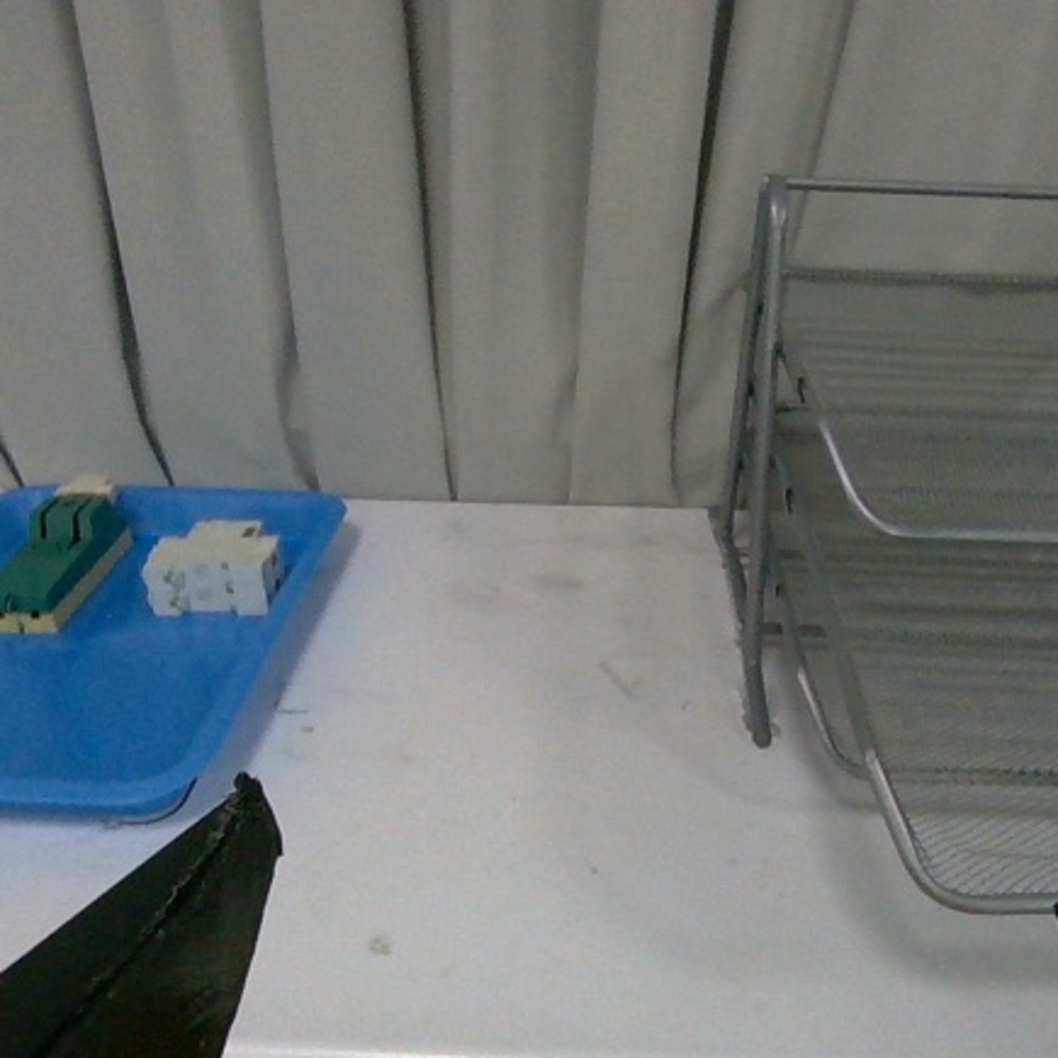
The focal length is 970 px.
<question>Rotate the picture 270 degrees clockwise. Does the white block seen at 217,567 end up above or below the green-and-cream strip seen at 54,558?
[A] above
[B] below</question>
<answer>A</answer>
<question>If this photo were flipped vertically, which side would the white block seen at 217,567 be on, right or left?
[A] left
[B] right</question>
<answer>A</answer>
